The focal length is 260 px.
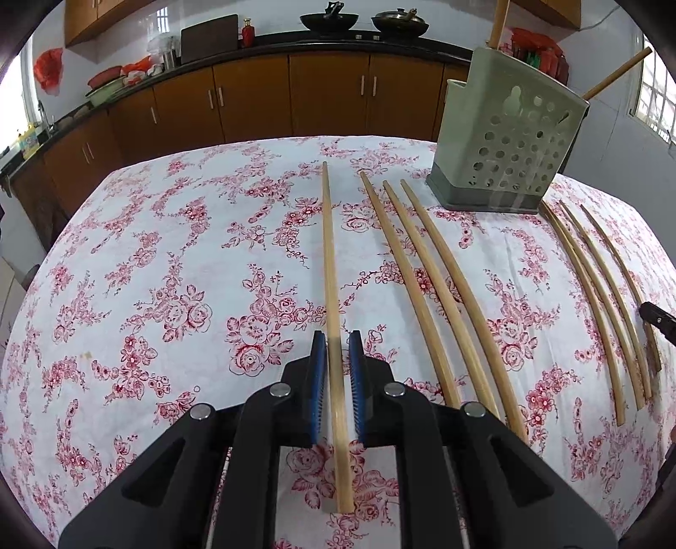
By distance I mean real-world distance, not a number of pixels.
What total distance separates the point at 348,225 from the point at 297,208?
4.3 centimetres

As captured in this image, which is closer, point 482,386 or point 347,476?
point 347,476

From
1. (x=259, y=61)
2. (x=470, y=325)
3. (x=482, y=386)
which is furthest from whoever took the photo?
(x=259, y=61)

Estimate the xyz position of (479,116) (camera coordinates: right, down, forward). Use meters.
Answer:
(0.098, -0.109, 0.136)

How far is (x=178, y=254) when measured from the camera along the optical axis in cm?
16.4

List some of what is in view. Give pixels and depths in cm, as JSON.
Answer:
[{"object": "tablecloth", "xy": [169, 254], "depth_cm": 16.4}, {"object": "long wooden chopstick", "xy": [328, 254], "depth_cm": 16.5}, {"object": "grey-green perforated utensil holder", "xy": [507, 144], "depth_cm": 15.2}]

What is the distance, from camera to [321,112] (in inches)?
43.29

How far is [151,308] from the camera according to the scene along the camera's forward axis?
13.4 centimetres

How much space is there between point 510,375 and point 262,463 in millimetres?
131

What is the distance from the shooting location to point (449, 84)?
15.0 centimetres

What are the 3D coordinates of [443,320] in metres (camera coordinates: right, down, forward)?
(0.060, 0.026, 0.136)

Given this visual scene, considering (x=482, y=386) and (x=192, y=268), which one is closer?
(x=482, y=386)

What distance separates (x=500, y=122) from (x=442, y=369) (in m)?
0.171

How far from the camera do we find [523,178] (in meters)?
0.177

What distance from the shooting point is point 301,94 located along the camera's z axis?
39.91 inches

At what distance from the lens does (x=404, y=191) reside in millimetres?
215

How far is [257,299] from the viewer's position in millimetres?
142

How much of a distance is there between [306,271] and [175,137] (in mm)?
1473
